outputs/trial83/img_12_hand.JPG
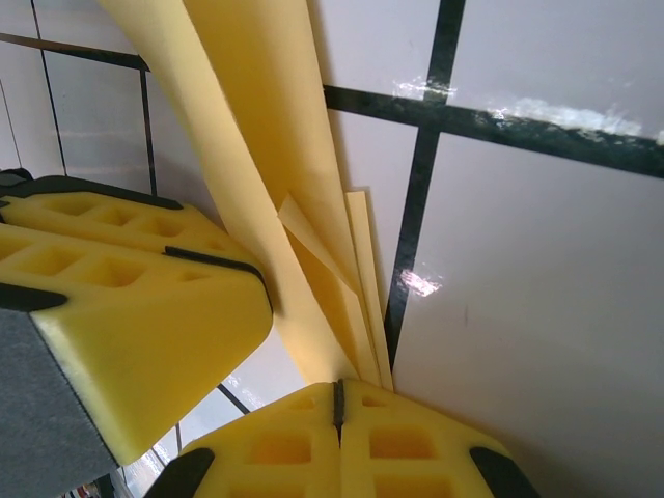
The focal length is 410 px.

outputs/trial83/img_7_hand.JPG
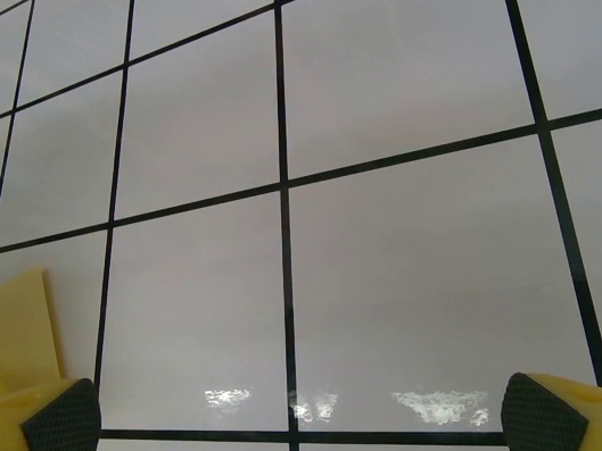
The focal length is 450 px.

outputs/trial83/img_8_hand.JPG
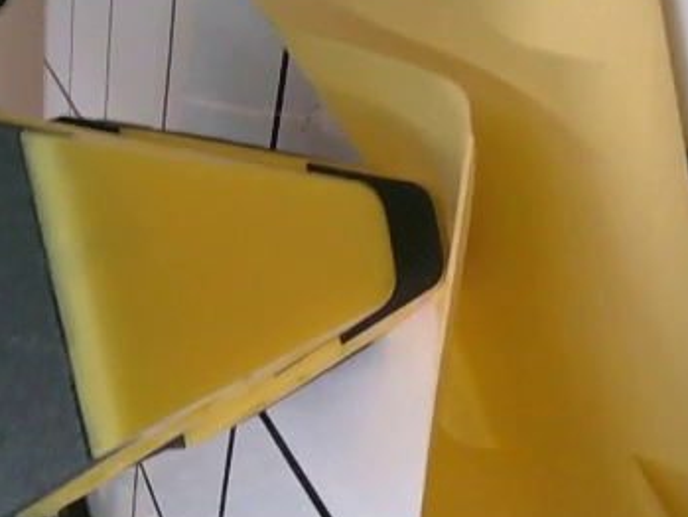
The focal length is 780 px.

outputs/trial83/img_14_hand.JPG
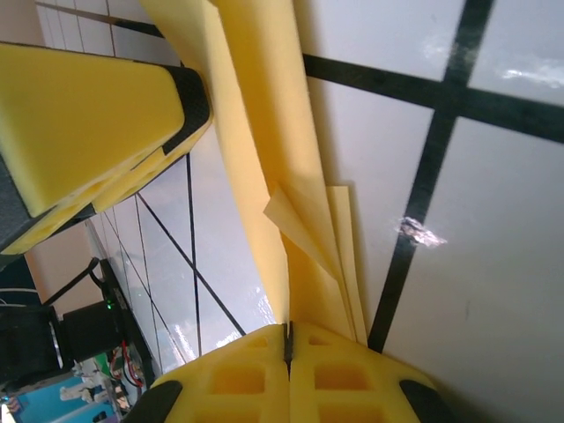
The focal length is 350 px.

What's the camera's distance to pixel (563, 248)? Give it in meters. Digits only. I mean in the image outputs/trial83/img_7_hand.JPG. 0.145
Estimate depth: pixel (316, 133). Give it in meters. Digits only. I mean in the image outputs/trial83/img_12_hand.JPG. 0.074
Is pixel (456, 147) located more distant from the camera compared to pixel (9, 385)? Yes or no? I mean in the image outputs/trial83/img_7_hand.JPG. no
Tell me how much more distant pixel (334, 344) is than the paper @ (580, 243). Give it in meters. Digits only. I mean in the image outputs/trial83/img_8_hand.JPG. 0.028
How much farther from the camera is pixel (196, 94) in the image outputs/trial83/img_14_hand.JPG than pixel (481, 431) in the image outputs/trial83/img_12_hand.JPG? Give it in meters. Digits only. 0.022
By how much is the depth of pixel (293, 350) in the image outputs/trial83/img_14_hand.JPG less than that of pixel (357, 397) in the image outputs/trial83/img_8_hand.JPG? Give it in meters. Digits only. 0.083
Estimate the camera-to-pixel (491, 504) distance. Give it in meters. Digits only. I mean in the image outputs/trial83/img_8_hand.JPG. 0.105
